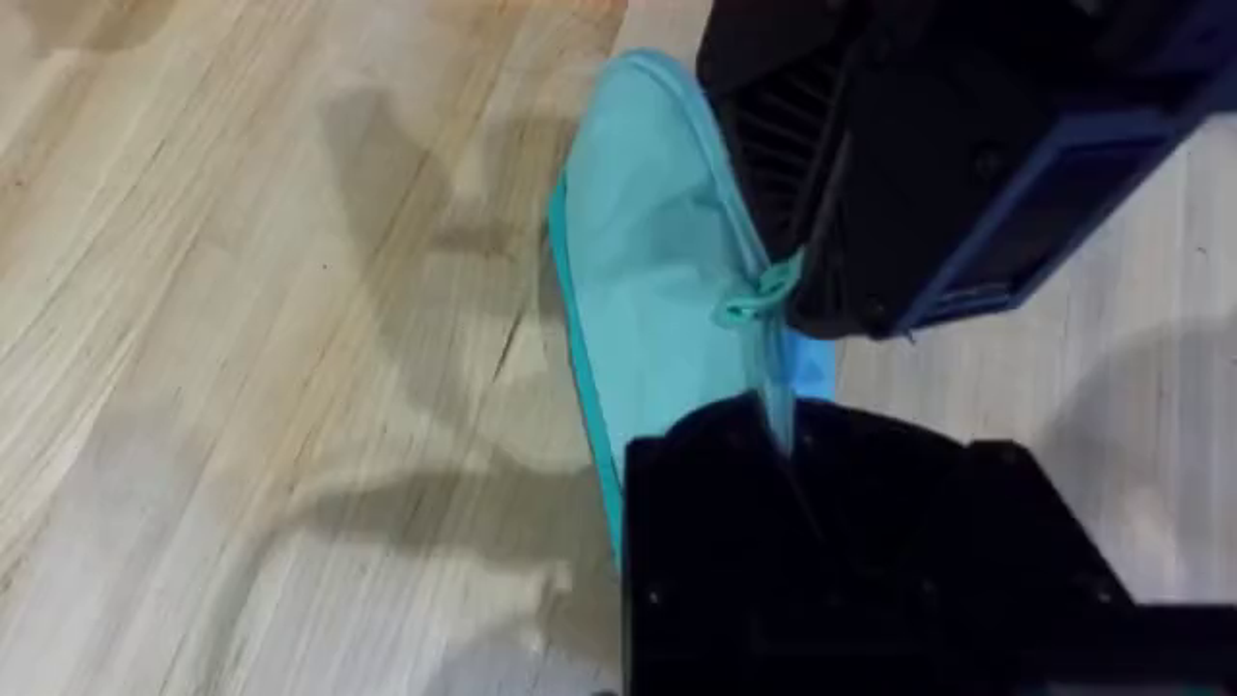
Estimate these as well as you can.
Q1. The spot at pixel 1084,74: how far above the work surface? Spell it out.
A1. Two hundred one millimetres

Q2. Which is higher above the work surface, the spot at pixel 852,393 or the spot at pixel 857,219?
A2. The spot at pixel 857,219

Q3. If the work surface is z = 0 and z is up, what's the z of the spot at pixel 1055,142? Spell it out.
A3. One hundred ninety-seven millimetres

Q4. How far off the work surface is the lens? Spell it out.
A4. Two hundred seventy-six millimetres

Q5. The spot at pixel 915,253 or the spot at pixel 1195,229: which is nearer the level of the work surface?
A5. The spot at pixel 1195,229

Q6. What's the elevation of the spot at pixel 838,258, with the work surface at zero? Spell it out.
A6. One hundred fifty-three millimetres

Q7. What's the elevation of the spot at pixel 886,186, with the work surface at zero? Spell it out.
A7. One hundred seventy-two millimetres

